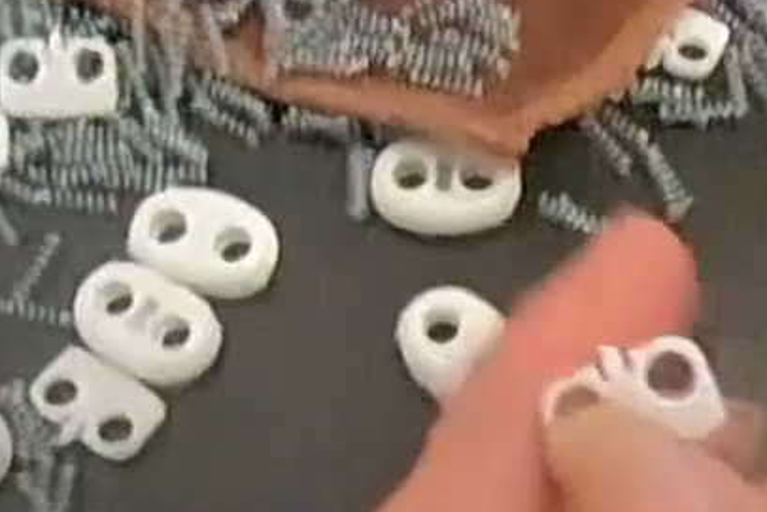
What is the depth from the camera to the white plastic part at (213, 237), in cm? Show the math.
Edges: (126, 243), (280, 243)
Actual size across the view: about 2.3 cm
Size in pixels = 280 - 126 = 154 px
Focal length: about 1430 px
Distance = focal length * actual size / size in pixels = 1430 * 2.3 / 154 = 21.4 cm
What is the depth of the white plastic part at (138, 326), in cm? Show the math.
Edges: (79, 285), (215, 365)
Actual size across the view: about 2.3 cm
Size in pixels = sqrt((215 - 79)^2 + (365 - 285)^2) = 158 px
Distance = focal length * actual size / size in pixels = 1430 * 2.3 / 158 = 20.8 cm
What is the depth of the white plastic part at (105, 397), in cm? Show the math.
Edges: (37, 376), (150, 441)
Actual size across the view: about 1.9 cm
Size in pixels = sqrt((150 - 37)^2 + (441 - 376)^2) = 130 px
Distance = focal length * actual size / size in pixels = 1430 * 1.9 / 130 = 20.9 cm
